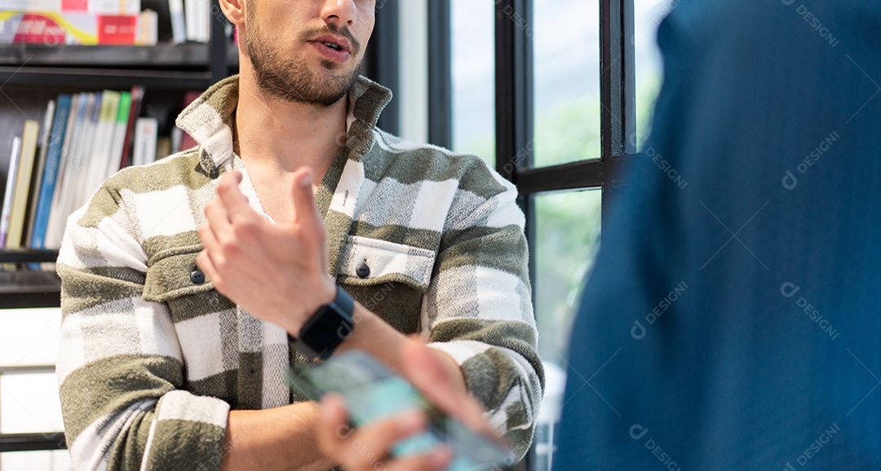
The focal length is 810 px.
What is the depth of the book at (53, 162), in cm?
195.3
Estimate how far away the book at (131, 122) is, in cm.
200.8
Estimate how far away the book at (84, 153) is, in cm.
196.4
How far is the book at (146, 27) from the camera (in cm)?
202.9
